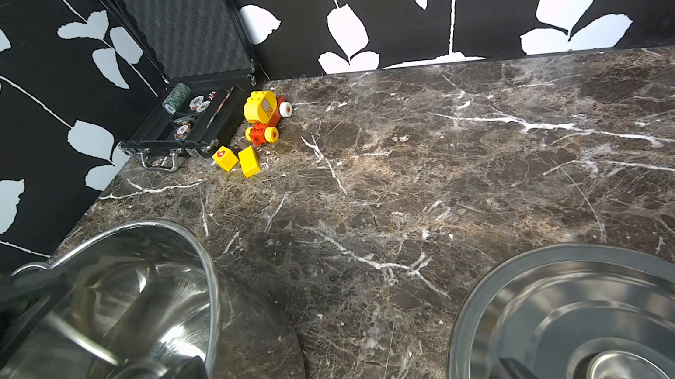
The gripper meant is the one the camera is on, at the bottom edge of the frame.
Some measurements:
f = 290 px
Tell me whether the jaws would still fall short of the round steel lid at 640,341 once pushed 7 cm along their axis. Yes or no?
yes
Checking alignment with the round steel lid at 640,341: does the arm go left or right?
The round steel lid at 640,341? right.
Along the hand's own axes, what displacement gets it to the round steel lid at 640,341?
It's 24.5 cm to the right, 11.6 cm down and 10.9 cm forward in the gripper's frame.
